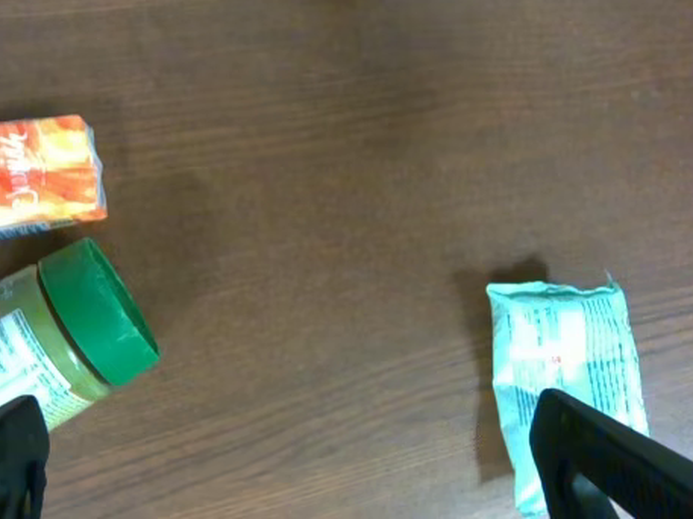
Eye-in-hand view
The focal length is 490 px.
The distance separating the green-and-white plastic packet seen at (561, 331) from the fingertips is 9 in.
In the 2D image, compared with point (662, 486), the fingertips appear higher.
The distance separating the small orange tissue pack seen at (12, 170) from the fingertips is 8 in.
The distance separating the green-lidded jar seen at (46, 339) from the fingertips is 5 in.
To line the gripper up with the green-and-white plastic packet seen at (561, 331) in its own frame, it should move 6 in to the right and 3 in down.
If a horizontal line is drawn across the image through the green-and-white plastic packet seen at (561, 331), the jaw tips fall below it.
